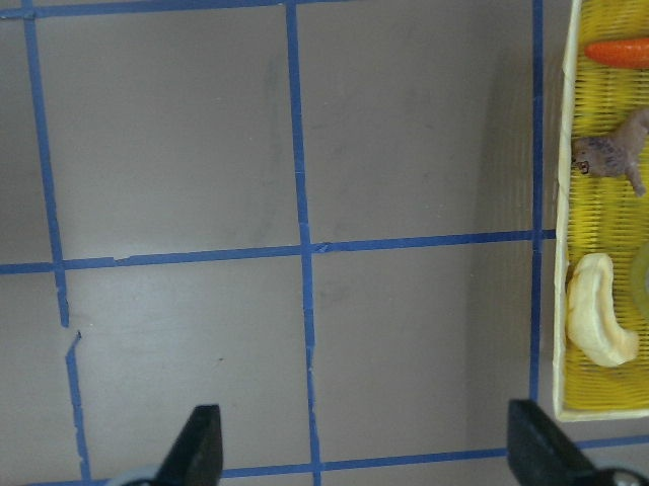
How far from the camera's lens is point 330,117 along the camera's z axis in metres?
0.453

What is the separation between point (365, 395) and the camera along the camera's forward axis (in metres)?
0.501

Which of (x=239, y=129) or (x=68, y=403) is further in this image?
(x=68, y=403)

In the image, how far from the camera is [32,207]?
454 mm

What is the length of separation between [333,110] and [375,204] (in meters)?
0.099

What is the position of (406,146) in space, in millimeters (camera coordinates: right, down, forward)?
(78, -96, 460)

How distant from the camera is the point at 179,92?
44.4cm

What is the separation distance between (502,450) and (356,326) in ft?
0.715

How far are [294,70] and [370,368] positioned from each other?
30.9cm

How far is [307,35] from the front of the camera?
0.440 meters

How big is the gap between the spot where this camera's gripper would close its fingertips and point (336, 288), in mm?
320

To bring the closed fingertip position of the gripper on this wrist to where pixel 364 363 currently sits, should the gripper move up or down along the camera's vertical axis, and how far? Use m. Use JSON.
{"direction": "down", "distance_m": 0.068}

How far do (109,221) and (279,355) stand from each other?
21.7 centimetres

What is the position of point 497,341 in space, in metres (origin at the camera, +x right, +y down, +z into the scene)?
(0.181, 0.103, 0.497)

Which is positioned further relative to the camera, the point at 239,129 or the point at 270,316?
the point at 270,316

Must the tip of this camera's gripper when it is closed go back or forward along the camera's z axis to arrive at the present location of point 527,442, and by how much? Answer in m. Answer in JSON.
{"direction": "back", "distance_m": 0.030}

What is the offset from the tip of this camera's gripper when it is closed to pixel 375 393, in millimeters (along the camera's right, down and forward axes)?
(41, 101, 340)

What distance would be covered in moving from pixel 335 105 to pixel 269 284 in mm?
187

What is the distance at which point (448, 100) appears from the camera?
455 millimetres

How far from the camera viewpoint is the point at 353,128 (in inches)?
17.94

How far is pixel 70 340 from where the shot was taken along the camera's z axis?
1.565ft

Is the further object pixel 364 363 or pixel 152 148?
pixel 364 363

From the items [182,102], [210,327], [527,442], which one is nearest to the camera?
[527,442]

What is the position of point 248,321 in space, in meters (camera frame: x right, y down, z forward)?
(-0.079, 0.079, 0.482)

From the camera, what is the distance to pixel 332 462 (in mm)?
511

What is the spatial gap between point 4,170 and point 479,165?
0.459m

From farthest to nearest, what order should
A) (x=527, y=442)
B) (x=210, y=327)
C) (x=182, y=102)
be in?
(x=210, y=327) → (x=182, y=102) → (x=527, y=442)
